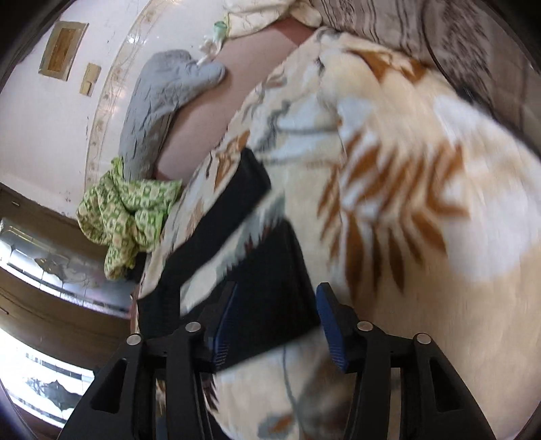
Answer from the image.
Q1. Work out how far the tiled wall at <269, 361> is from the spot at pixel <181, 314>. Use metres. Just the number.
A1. Not in this picture.

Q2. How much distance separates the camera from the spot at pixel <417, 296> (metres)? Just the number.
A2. 0.091

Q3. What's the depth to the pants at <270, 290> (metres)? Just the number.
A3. 0.183

